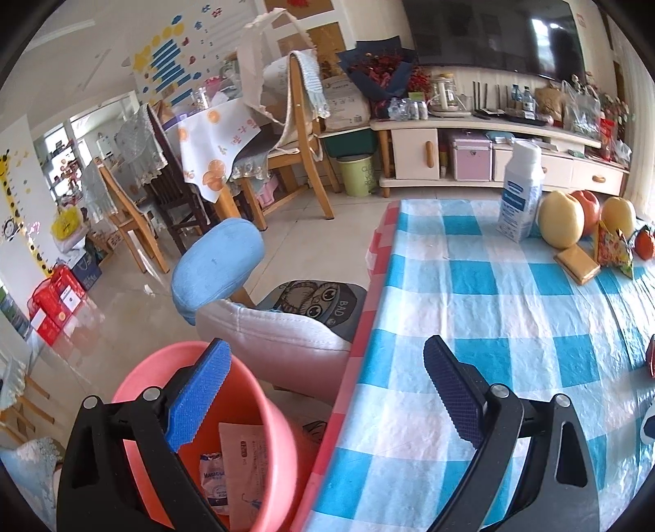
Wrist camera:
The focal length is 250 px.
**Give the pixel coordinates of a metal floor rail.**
No metal floor rail in view, so I can't say.

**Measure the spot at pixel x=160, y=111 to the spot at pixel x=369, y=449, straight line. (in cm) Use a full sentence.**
Measured in 3D, the distance from the spot at pixel x=160, y=111 to the spot at pixel x=369, y=449 is 143.3 cm.

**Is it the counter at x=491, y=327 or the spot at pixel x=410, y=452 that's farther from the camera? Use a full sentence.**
When the counter at x=491, y=327 and the spot at pixel x=410, y=452 are compared by camera distance, the farther is the counter at x=491, y=327.

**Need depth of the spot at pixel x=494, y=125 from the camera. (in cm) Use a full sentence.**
The camera depth at the spot at pixel x=494, y=125 is 91.3 cm.

